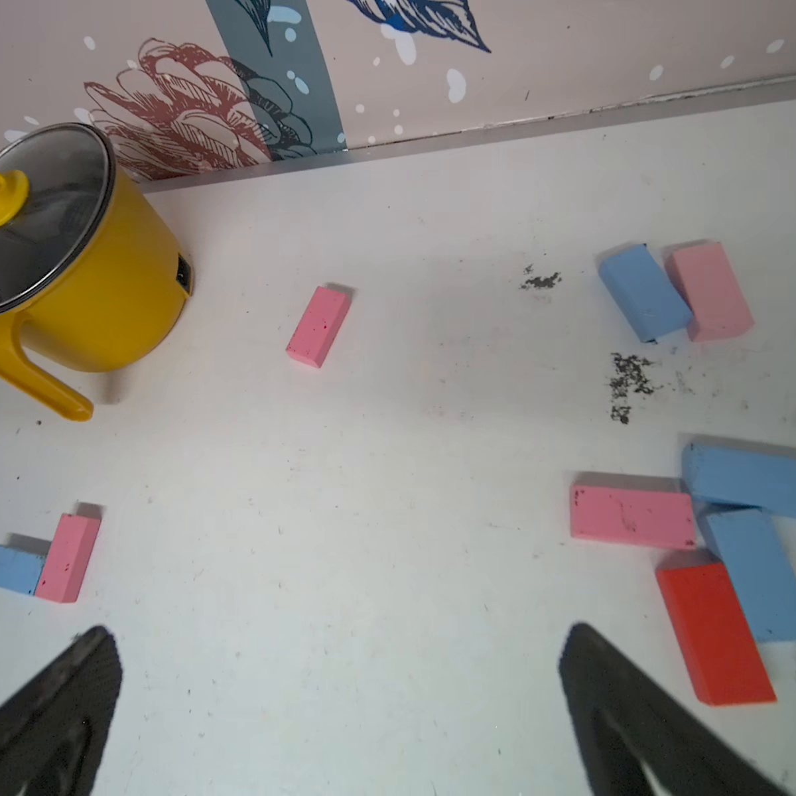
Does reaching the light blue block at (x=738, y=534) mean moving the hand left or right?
Right, that's it.
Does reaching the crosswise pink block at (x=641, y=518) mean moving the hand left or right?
Right, that's it.
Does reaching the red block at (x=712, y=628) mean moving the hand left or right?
Right, that's it.
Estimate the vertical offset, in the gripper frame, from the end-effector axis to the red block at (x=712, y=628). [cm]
In gripper coordinates, the vertical correction needed to align with the red block at (x=712, y=628) is 11.7 centimeters down.
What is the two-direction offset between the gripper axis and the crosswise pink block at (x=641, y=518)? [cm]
It's 17.1 centimeters right and 8.6 centimeters down.
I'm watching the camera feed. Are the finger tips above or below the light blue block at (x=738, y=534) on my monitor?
In the picture, the finger tips are below the light blue block at (x=738, y=534).
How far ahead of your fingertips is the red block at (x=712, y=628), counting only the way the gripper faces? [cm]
Approx. 9.5 centimeters.
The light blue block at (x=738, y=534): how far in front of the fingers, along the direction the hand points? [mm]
Roughly 123 millimeters.
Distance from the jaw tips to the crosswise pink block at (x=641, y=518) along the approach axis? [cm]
13.8 centimeters ahead.
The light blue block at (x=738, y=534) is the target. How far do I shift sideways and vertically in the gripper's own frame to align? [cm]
Move the gripper 21.4 centimeters right and 8.4 centimeters down.
